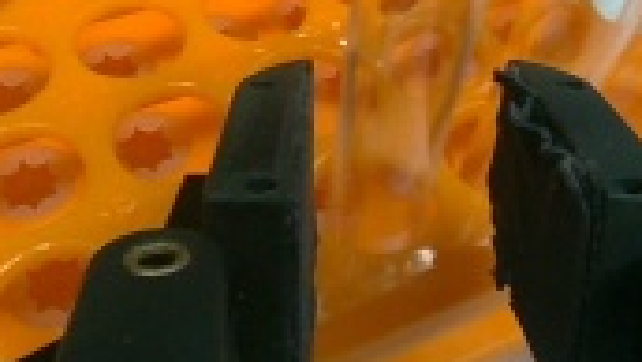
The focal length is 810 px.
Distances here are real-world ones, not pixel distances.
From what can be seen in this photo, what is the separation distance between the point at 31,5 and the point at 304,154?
80mm

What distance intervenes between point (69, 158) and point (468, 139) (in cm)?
5.9

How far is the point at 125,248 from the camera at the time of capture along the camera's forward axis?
0.073 m

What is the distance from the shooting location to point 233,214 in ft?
0.243

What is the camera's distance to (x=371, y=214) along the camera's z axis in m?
0.100

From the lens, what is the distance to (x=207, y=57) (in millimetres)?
134

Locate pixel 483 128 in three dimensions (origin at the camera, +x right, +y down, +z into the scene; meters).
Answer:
(0.023, -0.007, 0.113)

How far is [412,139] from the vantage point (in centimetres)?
8.7

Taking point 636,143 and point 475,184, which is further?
point 475,184

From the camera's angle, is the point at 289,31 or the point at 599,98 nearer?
the point at 599,98

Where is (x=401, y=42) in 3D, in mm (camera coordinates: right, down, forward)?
(9, -15, 86)

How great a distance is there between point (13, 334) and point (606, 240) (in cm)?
7.6

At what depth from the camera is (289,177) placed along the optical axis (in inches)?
3.03

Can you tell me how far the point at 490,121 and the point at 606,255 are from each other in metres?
0.043

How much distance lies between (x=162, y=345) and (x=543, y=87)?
0.163 feet

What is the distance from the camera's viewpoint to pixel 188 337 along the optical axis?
63 millimetres

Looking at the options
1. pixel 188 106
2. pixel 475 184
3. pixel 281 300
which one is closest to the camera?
pixel 281 300

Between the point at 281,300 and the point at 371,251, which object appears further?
the point at 371,251

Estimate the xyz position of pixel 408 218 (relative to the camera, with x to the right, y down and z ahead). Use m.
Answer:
(0.011, 0.004, 0.098)

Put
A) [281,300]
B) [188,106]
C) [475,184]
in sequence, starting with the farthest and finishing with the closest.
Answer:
[188,106]
[475,184]
[281,300]

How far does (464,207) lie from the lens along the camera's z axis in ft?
0.347

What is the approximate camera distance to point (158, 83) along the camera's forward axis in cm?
13.0

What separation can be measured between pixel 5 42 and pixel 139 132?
1.16 inches
